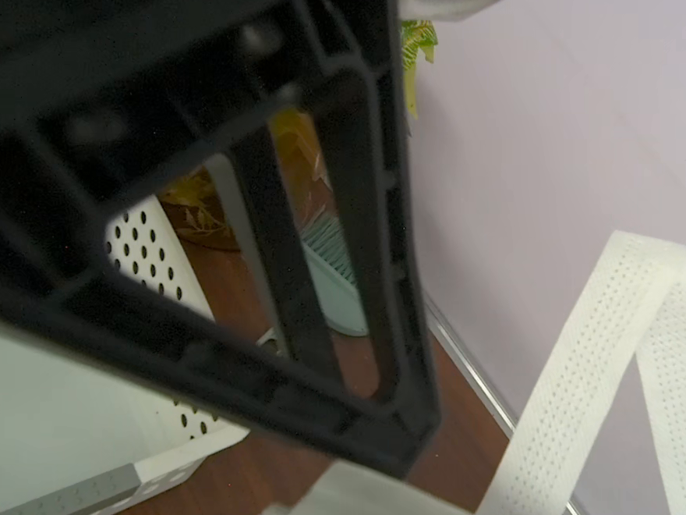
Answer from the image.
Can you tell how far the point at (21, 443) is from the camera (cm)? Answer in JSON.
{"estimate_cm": 36.8}
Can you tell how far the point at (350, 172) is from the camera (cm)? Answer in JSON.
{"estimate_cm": 10.5}
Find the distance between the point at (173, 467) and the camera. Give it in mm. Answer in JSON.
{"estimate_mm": 320}
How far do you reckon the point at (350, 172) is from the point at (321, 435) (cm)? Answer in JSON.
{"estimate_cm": 4.7}
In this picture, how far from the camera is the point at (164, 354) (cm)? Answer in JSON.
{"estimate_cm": 8.4}
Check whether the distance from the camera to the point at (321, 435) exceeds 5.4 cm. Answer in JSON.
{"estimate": true}
